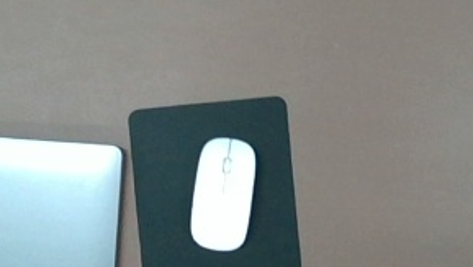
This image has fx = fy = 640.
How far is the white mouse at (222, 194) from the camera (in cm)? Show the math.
True size ≈ 11.3 cm
Opposite edges: (217, 249), (229, 138)
Size in pixels = √((229 - 217)² + (249 - 138)²) = 112 px
Distance = focal length × true size / size in pixels = 640 × 11.3 / 112 = 64.6 cm
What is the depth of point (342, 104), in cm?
65.8
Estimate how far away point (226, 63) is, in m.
0.656
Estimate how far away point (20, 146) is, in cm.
64.3
